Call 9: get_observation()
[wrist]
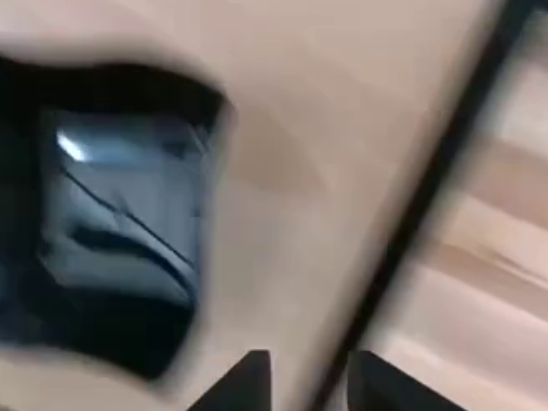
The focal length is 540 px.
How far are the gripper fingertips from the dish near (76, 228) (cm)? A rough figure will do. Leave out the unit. 9
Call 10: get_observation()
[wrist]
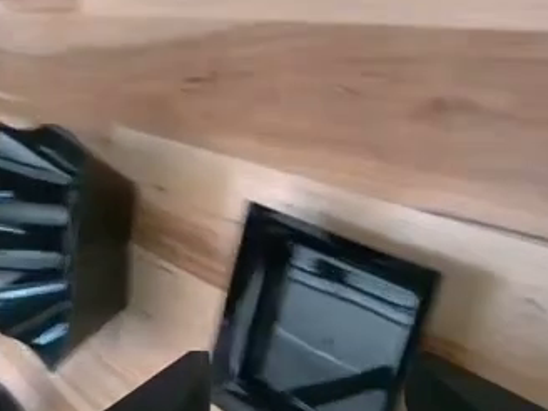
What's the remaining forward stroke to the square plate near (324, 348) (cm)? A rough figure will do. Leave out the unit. 3
